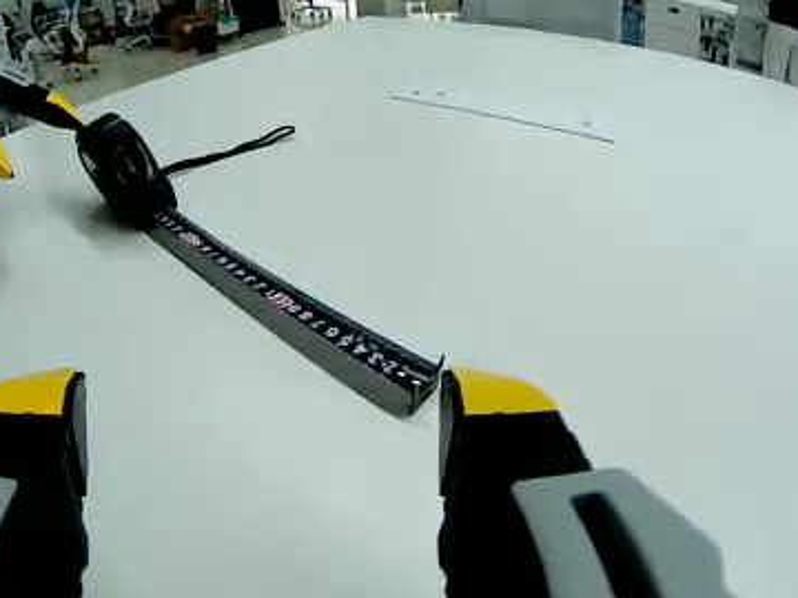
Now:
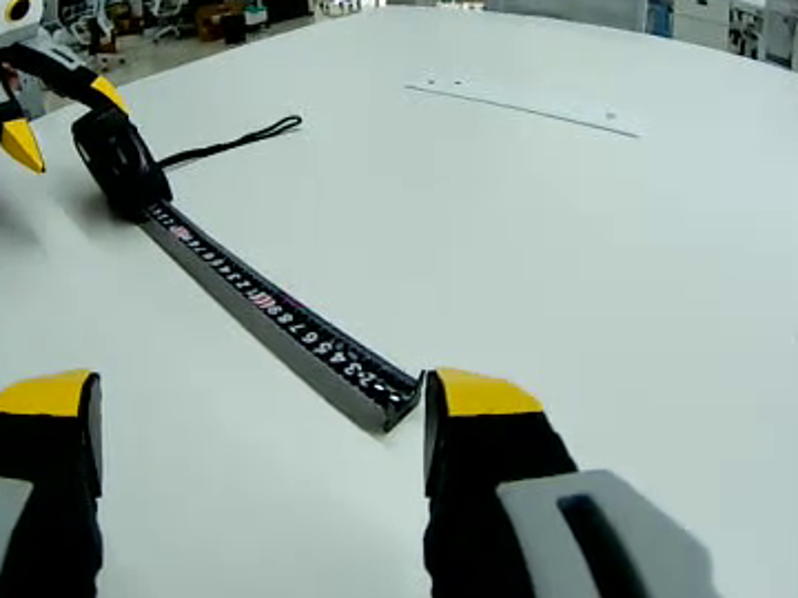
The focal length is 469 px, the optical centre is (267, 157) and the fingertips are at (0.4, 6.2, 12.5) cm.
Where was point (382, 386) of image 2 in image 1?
[405, 372]
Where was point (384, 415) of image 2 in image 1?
[409, 398]
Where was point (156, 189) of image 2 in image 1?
[162, 197]
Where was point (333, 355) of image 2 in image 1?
[355, 347]
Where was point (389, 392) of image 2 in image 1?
[412, 377]
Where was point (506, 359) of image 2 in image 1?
[514, 361]
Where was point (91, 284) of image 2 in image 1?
[99, 290]
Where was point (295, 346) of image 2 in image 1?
[318, 340]
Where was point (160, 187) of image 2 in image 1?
[166, 194]
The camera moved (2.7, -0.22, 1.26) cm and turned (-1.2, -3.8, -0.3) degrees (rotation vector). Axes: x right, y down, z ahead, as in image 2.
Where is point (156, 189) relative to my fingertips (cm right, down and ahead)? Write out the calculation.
Match in image 1: (162, 197)
Lens distortion: small
With the camera's turn undone = (162, 197) rotated by (1.2, 3.8, 0.3) degrees = (194, 186)
Disparity in x = 194 − 156 = 38 px
Pixels from centre = 194 − 267 = -73 px
Depth = (focal length × move right − pixels from centre × move ahead) / disparity = (469 × 2.7 − (-73) × 1.26) / 38 = (1266.3 − (-91.98)) / 38 = 1358.28 / 38 = 35.7 cm
Right of the camera ≈ -8.7 cm
Down from the camera ≈ 2.5 cm
From the fingertips = (right, down, depth) − fingertips = (-8.7, 2.5, 35.7) − (0.4, 6.2, 12.5) = (-9.1, -3.7, 23.2) cm
If I closed now, would that point be between the fingertips? no
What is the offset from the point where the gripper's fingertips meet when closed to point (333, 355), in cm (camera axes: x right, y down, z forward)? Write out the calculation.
Match in image 1: (355, 347)
Lens distortion: small
With the camera's turn undone = (355, 347) rotated by (1.2, 3.8, 0.3) degrees = (386, 339)
Disparity in x = 386 − 333 = 53 px
Pixels from centre = 386 − 267 = 119 px
Depth = (focal length × move right − pixels from centre × move ahead) / disparity = (469 × 2.7 − 119 × 1.26) / 53 = (1266.3 − 149.94) / 53 = 1116.36 / 53 = 21.1 cm
Right of the camera ≈ 3.2 cm
Down from the camera ≈ 9.6 cm
From the fingertips = (right, down, depth) − fingertips = (3.2, 9.6, 21.1) − (0.4, 6.2, 12.5) = (2.8, 3.4, 8.6) cm
If I closed now, would that point be between the fingertips? no
